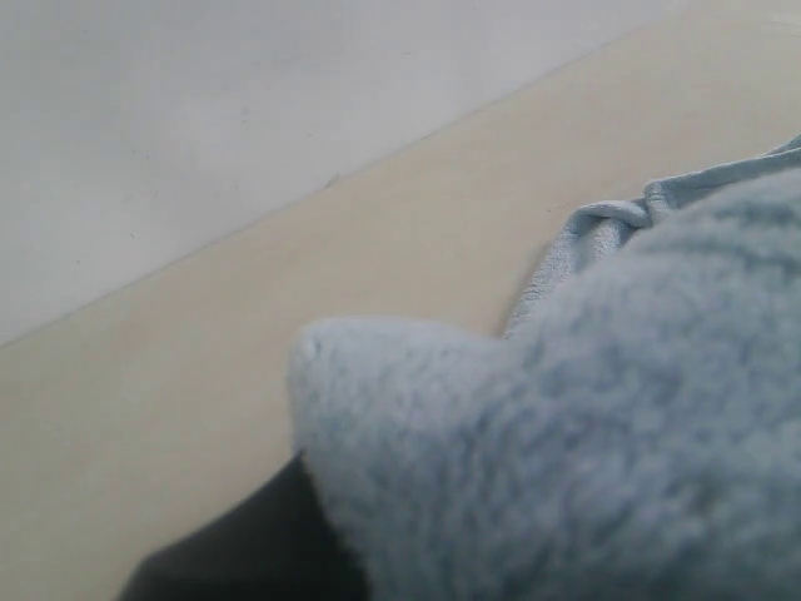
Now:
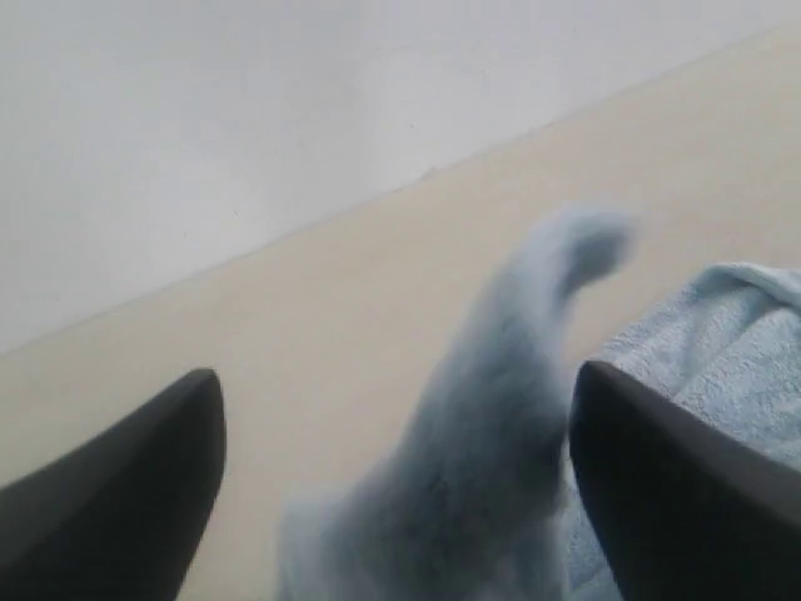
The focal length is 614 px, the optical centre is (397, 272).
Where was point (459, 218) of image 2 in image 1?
[363, 221]
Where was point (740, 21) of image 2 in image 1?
[611, 17]
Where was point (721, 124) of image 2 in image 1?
[600, 113]
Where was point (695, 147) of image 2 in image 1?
[578, 135]
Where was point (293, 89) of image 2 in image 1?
[178, 103]
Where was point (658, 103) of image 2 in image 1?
[543, 97]
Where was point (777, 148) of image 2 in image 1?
[651, 130]
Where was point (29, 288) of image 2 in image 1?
out of view
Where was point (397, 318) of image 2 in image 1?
[305, 324]
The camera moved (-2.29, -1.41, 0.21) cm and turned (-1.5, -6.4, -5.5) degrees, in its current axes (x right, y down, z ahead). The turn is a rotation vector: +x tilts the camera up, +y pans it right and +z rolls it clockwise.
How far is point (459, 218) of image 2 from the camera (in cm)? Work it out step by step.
Match in image 1: (363, 221)
Lens distortion: small
Without the rotation = (363, 221) rotated by (1.5, 6.4, 5.5) degrees = (437, 205)
Parallax in x = 437 − 459 = -22 px
Pixels from centre = 437 − 397 = 40 px
Depth = (focal length × move right − pixels from centre × move ahead) ÷ parallax = (614 × (-2.29) − 40 × 0.21) ÷ (-22) = (-1406.06 − 8.4) ÷ (-22) = -1414.46 ÷ (-22) = 64.3 cm
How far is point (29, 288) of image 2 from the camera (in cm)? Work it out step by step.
Match in image 1: out of view, so can't triangulate
Depth ≈ 58.7 cm
